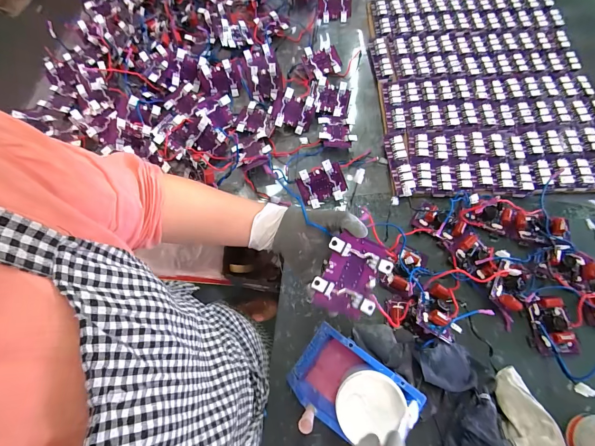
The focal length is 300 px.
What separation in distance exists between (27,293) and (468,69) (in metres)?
0.920

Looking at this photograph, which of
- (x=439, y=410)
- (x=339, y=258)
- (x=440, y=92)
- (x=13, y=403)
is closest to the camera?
(x=13, y=403)

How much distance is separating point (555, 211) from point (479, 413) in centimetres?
44.2

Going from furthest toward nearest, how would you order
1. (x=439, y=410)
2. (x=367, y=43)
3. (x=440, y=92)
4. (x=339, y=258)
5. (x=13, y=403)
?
1. (x=367, y=43)
2. (x=440, y=92)
3. (x=439, y=410)
4. (x=339, y=258)
5. (x=13, y=403)

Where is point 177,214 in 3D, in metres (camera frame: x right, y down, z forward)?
(-0.149, -0.011, 0.378)

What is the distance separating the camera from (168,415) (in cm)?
21.3

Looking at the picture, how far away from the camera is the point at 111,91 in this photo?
0.771 m

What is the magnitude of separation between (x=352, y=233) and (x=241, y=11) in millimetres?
876

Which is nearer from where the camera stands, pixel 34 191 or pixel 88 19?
pixel 34 191

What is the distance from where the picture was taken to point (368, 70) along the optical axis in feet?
2.700

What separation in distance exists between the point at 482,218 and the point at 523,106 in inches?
12.35

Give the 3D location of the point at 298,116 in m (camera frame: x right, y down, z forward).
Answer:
(0.002, -0.255, 0.726)

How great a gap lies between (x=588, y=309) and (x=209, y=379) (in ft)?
2.107

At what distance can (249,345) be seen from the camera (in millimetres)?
450

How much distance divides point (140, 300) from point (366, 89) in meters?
0.777

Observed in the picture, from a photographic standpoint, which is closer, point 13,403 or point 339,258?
point 13,403

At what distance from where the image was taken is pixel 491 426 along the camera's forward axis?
436 mm

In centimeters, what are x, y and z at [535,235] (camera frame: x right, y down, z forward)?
(45.5, 2.4, 58.1)

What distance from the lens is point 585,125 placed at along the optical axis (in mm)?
667

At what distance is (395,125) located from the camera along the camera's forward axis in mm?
705

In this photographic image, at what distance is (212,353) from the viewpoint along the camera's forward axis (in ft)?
1.036

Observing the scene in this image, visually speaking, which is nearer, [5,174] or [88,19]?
[5,174]

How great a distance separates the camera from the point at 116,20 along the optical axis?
2.940 feet
